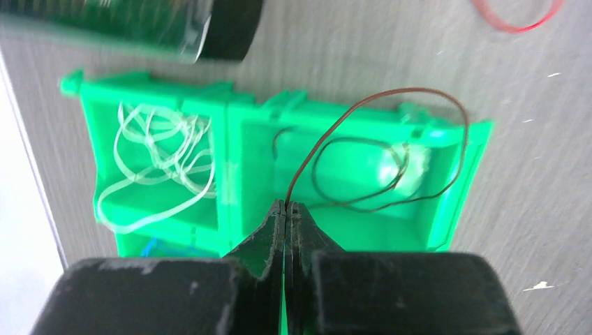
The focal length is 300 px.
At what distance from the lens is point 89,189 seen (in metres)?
0.39

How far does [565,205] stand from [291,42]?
0.27m

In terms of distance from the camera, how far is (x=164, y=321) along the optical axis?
0.097 feet

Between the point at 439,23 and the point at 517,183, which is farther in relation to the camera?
the point at 517,183

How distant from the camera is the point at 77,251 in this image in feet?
1.51

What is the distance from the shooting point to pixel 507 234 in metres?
0.27

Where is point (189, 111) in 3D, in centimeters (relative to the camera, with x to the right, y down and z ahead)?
(-7.4, -4.0, 21.0)

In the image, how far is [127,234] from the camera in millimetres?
353

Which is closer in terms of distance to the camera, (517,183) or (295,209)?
(295,209)

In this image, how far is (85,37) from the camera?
0.466 ft

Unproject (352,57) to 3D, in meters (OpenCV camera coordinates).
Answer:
(0.046, -0.089, 0.242)

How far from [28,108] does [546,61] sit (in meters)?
0.52

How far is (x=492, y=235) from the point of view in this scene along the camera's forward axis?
27.6 centimetres

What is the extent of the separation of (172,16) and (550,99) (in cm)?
26.6

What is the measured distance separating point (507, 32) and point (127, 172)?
36.1 cm

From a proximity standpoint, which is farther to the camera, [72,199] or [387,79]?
[72,199]

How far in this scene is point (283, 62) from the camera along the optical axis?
0.26 m

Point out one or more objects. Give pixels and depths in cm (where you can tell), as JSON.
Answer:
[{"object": "white cable", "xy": [153, 167]}, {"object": "green bin tray", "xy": [230, 139], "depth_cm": 21.2}, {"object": "thin dark brown cable", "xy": [391, 92]}]
